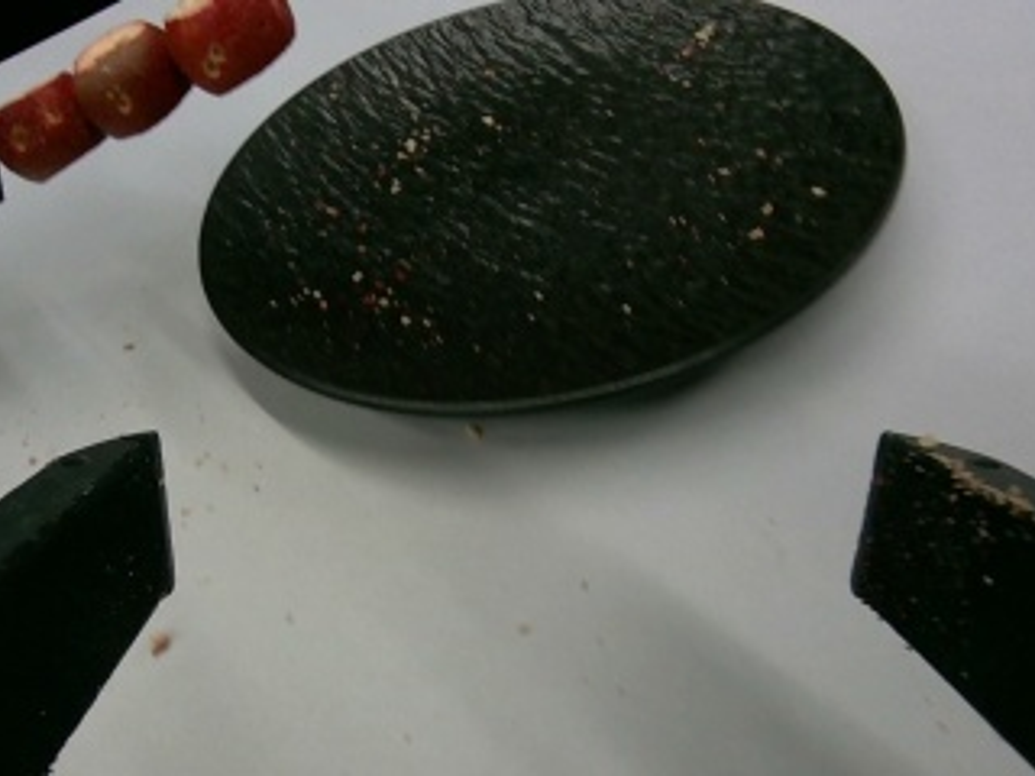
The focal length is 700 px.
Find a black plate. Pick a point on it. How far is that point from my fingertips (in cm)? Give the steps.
Where the fingertips would meet: at (499, 441), depth ≈ 11.2 cm
Black plate: at (577, 185), depth ≈ 22.0 cm
Forward = object depth − fingertip depth = 22.0 − 11.2 = 10.8 cm
Right of the fingertips ≈ 3.3 cm
Down from the fingertips ≈ -7.2 cm
Total distance = √(forward² + right² + down²) = √(10.8² + 3.3² + (-7.2)²) = 13.4 cm
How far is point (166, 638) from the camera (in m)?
0.164
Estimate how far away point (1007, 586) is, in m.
0.068
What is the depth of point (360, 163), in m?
0.255
